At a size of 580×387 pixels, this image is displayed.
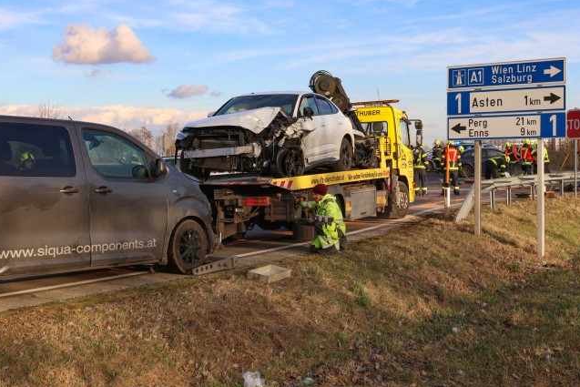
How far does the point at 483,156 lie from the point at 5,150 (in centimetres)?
2796

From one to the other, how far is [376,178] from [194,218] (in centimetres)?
705

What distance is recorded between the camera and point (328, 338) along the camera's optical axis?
6.82 m

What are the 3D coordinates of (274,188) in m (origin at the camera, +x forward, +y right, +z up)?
(10.66, -0.25, 0.09)

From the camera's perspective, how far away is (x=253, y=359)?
19.5 ft

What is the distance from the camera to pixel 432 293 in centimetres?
925

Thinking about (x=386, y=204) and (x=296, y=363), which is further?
(x=386, y=204)

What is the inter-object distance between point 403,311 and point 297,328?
1.96m

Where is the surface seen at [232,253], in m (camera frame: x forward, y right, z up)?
(10.40, -0.91, -0.95)

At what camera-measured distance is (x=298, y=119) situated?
35.7 ft

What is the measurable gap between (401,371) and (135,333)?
243 centimetres

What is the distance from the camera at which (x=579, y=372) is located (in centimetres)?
574

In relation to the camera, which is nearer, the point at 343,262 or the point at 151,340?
the point at 151,340

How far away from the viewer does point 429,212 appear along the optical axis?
57.1 feet

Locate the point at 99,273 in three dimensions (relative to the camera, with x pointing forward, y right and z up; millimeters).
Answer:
(8287, -2406, -1013)

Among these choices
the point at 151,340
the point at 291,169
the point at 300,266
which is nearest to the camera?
the point at 151,340

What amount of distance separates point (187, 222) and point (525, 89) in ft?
24.5

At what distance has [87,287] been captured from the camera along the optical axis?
24.3 feet

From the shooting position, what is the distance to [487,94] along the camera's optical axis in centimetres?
1268

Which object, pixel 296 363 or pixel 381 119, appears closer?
pixel 296 363

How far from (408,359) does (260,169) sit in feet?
15.7

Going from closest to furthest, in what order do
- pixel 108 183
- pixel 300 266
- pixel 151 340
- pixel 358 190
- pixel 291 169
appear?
pixel 151 340 < pixel 108 183 < pixel 300 266 < pixel 291 169 < pixel 358 190

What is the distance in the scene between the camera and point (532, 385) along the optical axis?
5516 millimetres
